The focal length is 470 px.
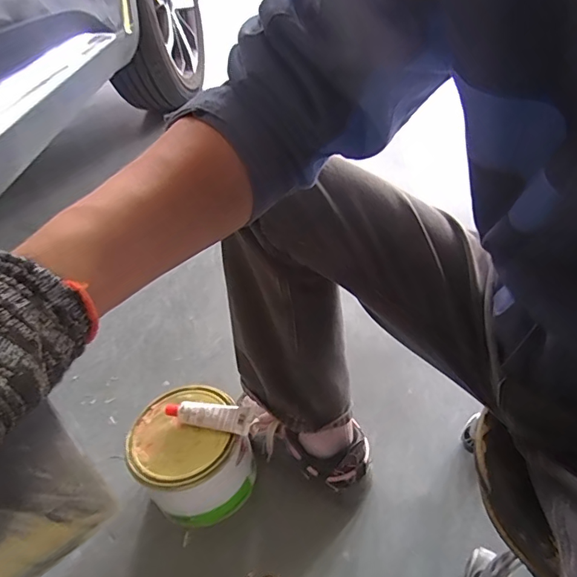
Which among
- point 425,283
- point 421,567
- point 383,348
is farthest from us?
point 383,348

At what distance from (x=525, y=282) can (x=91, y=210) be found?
0.262 m

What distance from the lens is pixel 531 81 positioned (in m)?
0.243

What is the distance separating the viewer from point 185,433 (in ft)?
2.203

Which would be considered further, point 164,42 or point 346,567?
point 164,42

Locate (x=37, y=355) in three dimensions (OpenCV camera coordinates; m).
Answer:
(-0.093, 0.025, 0.181)

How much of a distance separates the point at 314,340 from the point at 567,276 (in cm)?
36.9

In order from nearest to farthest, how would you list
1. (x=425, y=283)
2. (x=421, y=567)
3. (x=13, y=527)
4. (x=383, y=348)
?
(x=13, y=527) < (x=425, y=283) < (x=421, y=567) < (x=383, y=348)

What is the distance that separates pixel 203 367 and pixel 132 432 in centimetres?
26.7

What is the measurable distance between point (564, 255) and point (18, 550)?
30.5cm

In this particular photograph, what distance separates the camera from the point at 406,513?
0.672 metres

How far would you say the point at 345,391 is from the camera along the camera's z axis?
643 mm

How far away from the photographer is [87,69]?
3.834 ft

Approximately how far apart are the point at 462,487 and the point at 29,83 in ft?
3.471

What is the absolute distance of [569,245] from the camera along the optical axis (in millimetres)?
263

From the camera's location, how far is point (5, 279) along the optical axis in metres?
0.190

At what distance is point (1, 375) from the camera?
166 mm

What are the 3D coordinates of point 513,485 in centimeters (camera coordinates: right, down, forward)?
(24.2, 21.3, 48.5)

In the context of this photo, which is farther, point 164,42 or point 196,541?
point 164,42

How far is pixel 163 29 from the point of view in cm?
166.2

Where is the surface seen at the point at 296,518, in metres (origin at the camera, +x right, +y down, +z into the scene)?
(0.012, 0.342, 0.689)

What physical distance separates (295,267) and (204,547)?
0.428m

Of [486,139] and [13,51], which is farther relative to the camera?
[13,51]
